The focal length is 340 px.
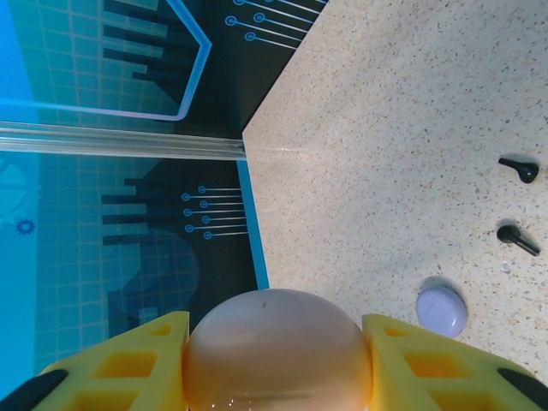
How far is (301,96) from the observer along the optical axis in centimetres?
56.0

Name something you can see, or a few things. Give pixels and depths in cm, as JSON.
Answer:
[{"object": "lavender round case", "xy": [442, 310], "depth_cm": 31.9}]

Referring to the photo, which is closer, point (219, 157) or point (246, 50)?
point (246, 50)

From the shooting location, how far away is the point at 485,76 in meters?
0.295

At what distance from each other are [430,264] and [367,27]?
0.300 metres

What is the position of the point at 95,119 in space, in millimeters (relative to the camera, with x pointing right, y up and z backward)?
(-358, 179, -663)

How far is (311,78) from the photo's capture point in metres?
0.533

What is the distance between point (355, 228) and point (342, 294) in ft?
0.329

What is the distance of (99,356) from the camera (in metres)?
0.067

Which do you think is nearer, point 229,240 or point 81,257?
point 81,257

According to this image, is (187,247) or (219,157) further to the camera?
(219,157)

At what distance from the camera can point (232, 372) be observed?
0.235 feet

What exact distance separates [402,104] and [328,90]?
0.148 metres

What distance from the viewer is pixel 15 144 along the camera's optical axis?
62.7cm

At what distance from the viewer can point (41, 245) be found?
60.3 cm

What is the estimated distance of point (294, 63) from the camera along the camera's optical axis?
0.577 metres

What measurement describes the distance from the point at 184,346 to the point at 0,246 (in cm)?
68.1

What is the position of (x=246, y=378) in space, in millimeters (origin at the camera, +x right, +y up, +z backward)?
(-6, -37, -72)
